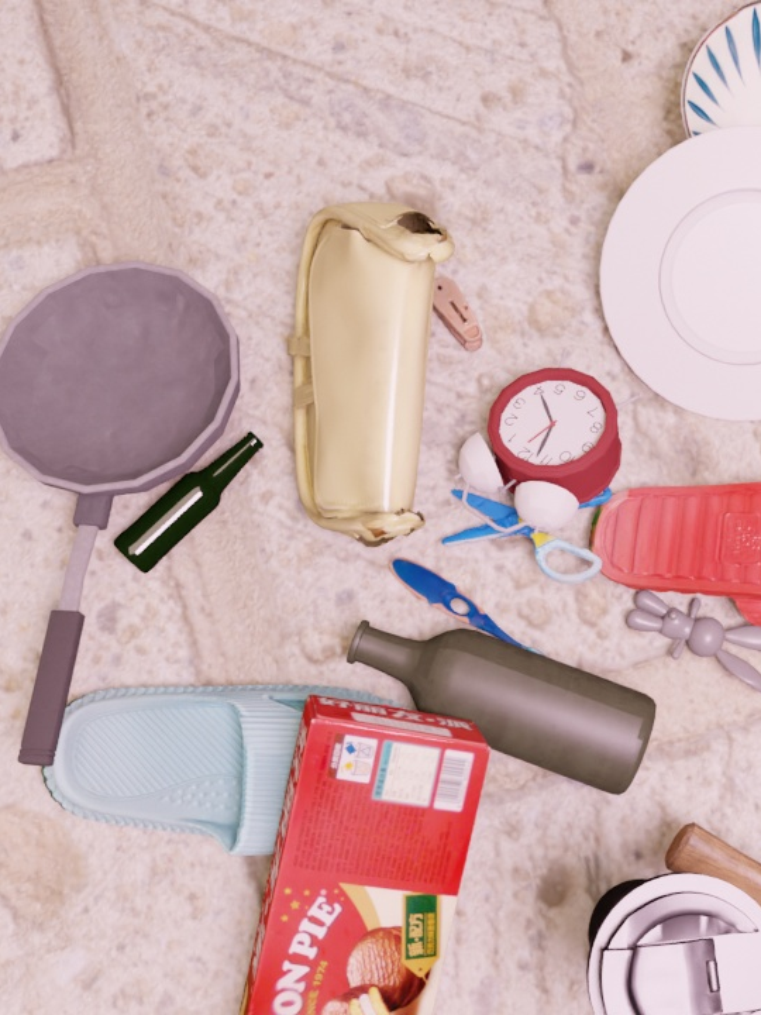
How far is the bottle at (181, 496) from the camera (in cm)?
91.0
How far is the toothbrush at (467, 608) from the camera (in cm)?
90.9
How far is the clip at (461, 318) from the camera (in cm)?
94.7
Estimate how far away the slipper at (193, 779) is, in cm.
85.8
